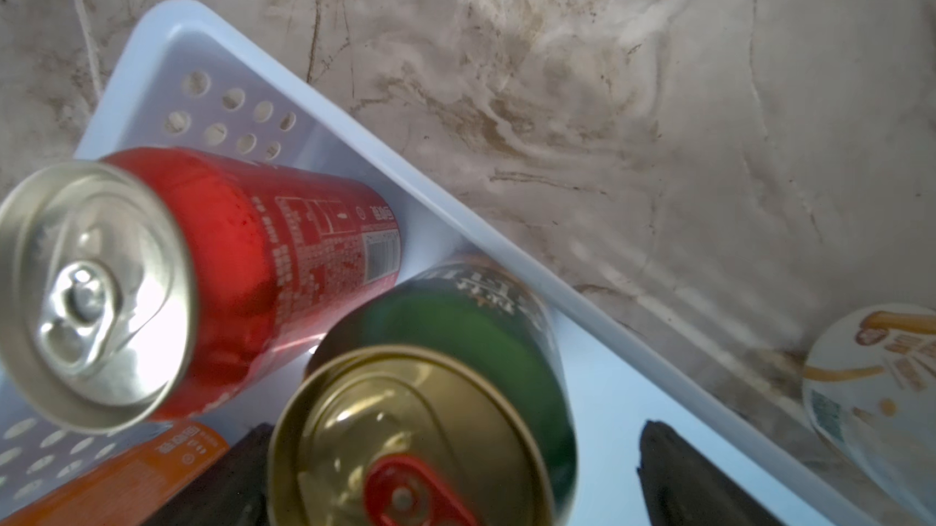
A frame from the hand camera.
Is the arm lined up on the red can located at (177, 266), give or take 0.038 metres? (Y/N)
N

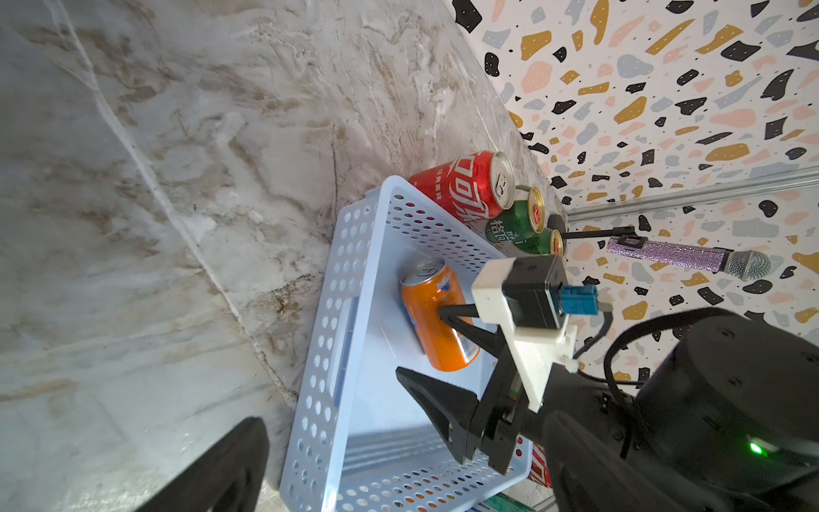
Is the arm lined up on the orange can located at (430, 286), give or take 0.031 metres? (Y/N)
N

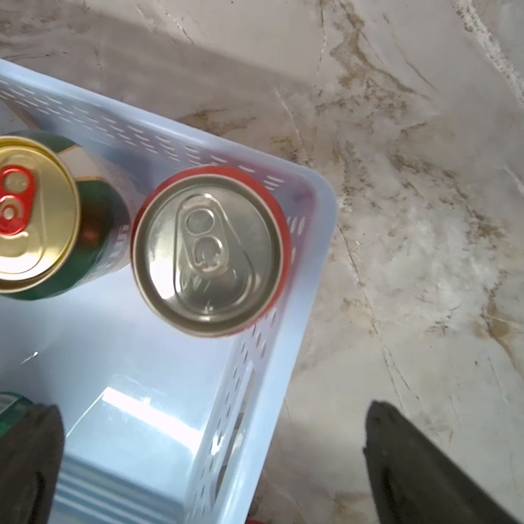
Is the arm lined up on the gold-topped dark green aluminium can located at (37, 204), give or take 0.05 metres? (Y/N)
N

